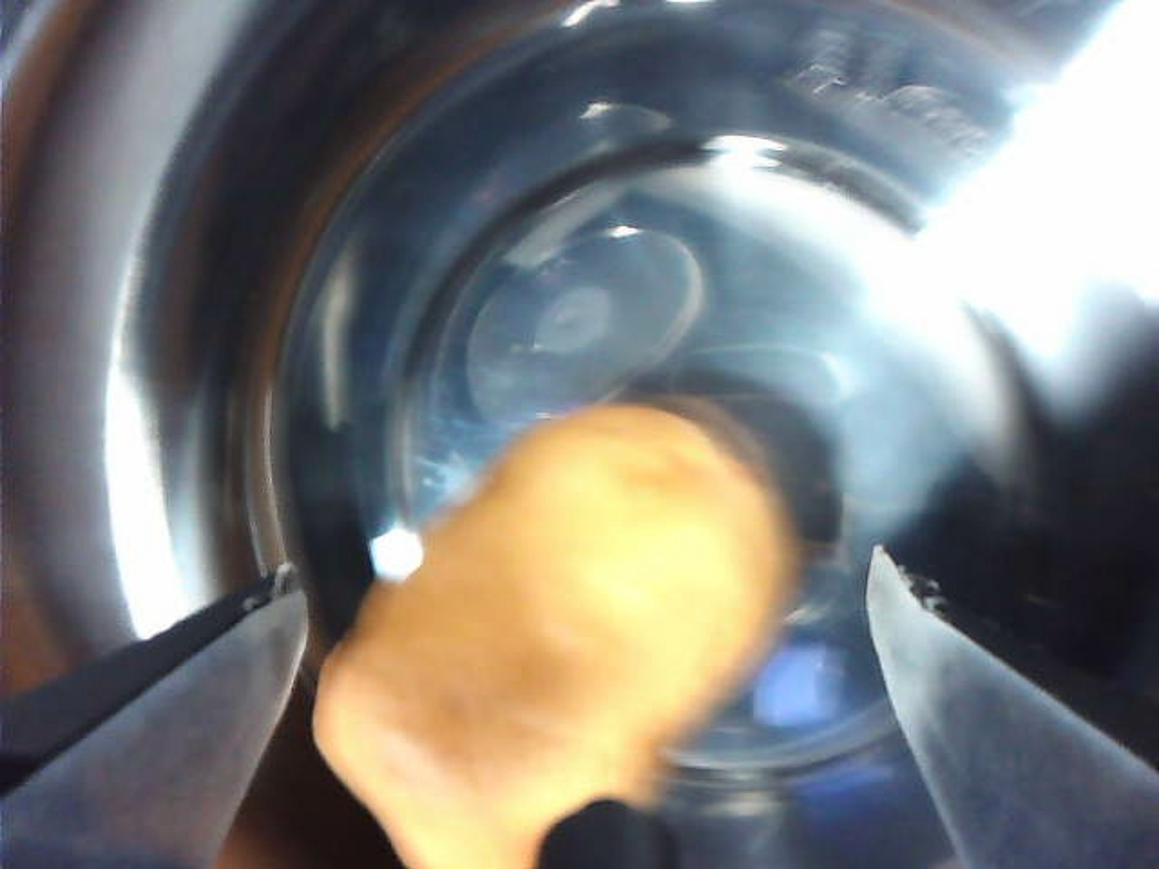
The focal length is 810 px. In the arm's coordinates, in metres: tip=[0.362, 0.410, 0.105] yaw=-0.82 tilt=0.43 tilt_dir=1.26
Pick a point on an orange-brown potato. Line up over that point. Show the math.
Orange-brown potato: at (560, 616)
Spot straight below the gripper: (593, 589)
Offset right in the picture ≈ -0.002 m
Offset up in the picture ≈ -0.001 m
Picture right, in the arm's axes = (cos(yaw), sin(yaw)) = (cos(-0.82), sin(-0.82)) = (0.682, -0.731)
Picture up, in the arm's axes = (-sin(yaw), cos(yaw)) = (0.731, 0.682)
Move = offset right * picture right + offset up * picture up = -0.002 * (0.682, -0.731) + (-0.001) * (0.731, 0.682) = (-0.002, 0.001) m
New position = tip + move = (0.362, 0.410) + (-0.002, 0.001) = (0.360, 0.411) m
Distance to move = sqrt((-0.002)^2 + 0.001^2) = 0.002 m
Lined up already (within 0.02 m)? 0.002 < 0.02, so yes
